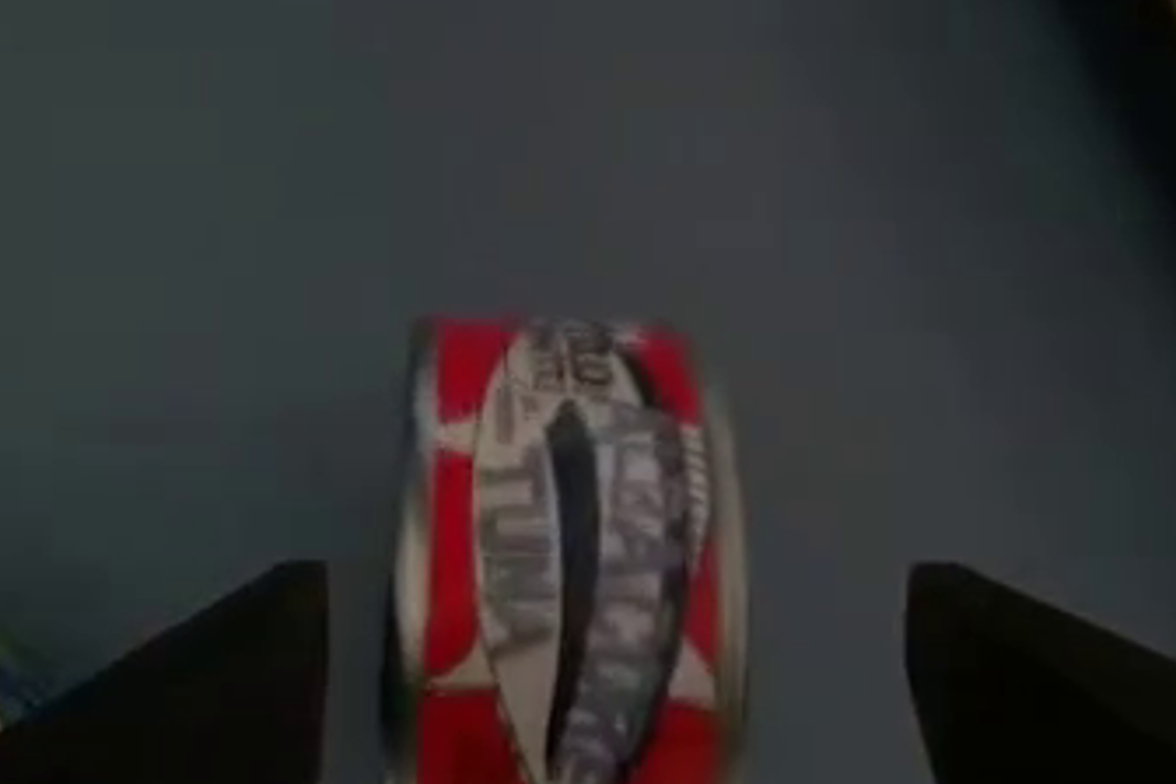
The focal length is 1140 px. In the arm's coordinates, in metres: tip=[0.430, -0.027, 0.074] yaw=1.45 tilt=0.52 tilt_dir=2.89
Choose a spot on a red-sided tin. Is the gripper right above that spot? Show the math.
Red-sided tin: pixel (561, 649)
Where the gripper would land: (621, 604)
Offset right in the image ~ -0.006 m
Offset up in the image ~ -0.004 m
Image right, in the arm's axes = (cos(yaw), sin(yaw)) = (cos(1.45), sin(1.45)) = (0.121, 0.993)
Image up, in the arm's axes = (-sin(yaw), cos(yaw)) = (-0.993, 0.121)
Move = offset right * image right + offset up * image up = -0.006 * (0.121, 0.993) + (-0.004) * (-0.993, 0.121) = (0.003, -0.006) m
Target = tip + move = (0.430, -0.027) + (0.003, -0.006) = (0.433, -0.033) m
Distance to move = sqrt(0.003**2 + (-0.006)**2) = 0.007 m
Lined up (within 0.02 m)? 0.007 < 0.02, so yes
